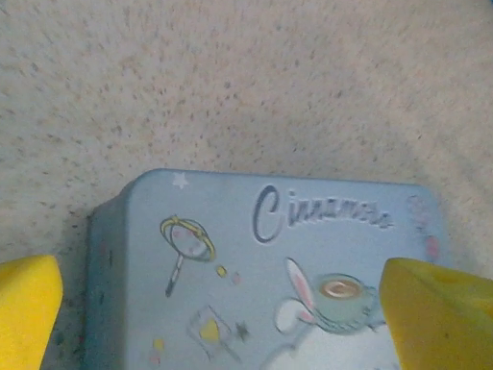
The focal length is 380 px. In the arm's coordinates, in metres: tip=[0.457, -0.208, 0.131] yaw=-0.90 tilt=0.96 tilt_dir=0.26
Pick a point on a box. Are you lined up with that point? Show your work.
Box: at (262, 284)
Spot straight below the gripper: (167, 278)
Gap right in the image ≈ 0.038 m
Gap up in the image ≈ -0.002 m
Image right, in the arm's axes = (cos(yaw), sin(yaw)) = (cos(-0.90), sin(-0.90)) = (0.622, -0.783)
Image up, in the arm's axes = (-sin(yaw), cos(yaw)) = (0.783, 0.622)
Move = gap right × image right + gap up × image up = 0.038 × (0.622, -0.783) + (-0.002) × (0.783, 0.622) = (0.022, -0.031) m
New position = tip + move = (0.457, -0.208) + (0.022, -0.031) = (0.479, -0.239) m
Length of the move = √(0.022² + (-0.031)²) = 0.038 m
Lined up (within 0.02 m)? 0.038 ≥ 0.02, so no
